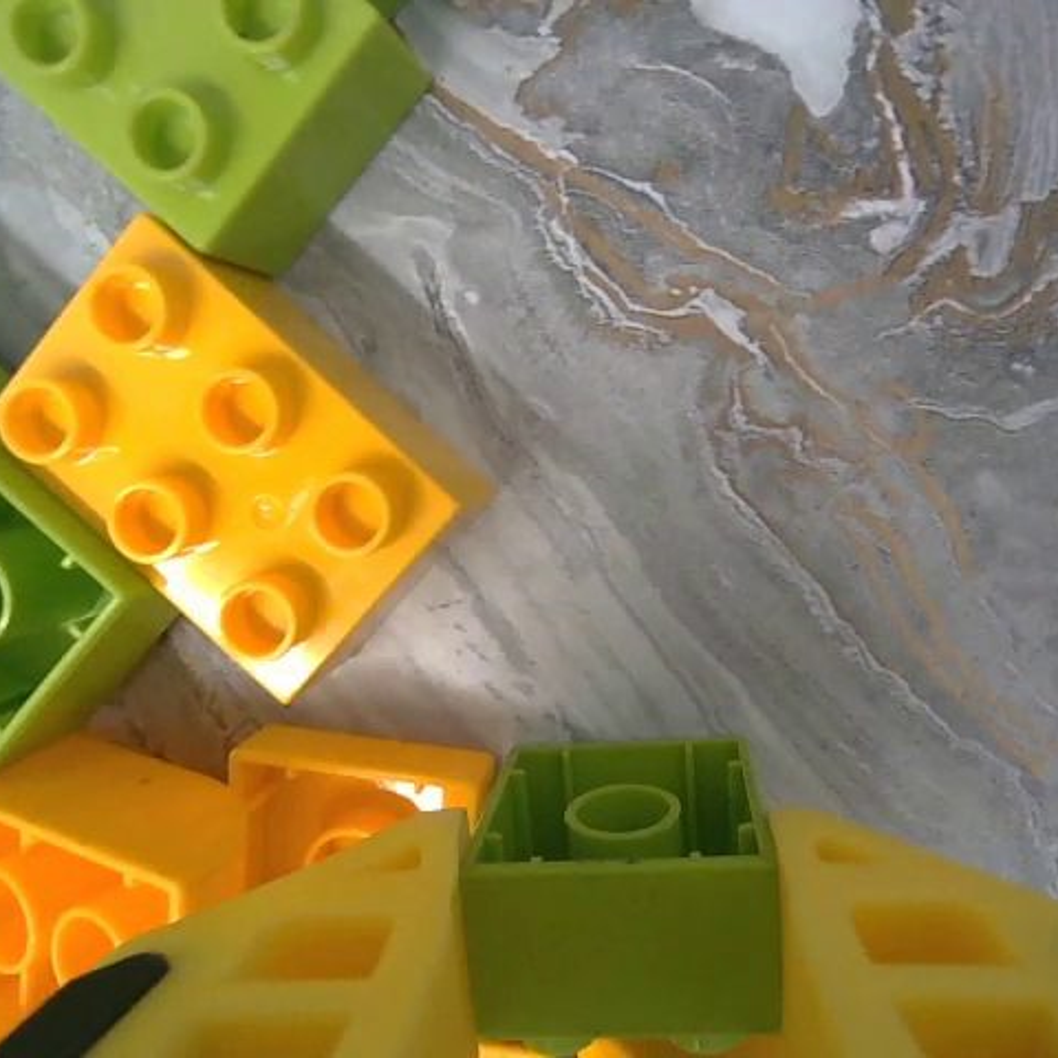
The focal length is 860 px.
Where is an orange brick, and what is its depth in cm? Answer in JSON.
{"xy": [184, 406], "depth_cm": 9.5}
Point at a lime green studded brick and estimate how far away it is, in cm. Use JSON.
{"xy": [239, 115], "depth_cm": 9.0}
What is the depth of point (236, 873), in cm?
9.9
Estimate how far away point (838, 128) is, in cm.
10.3
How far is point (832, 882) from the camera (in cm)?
7.3
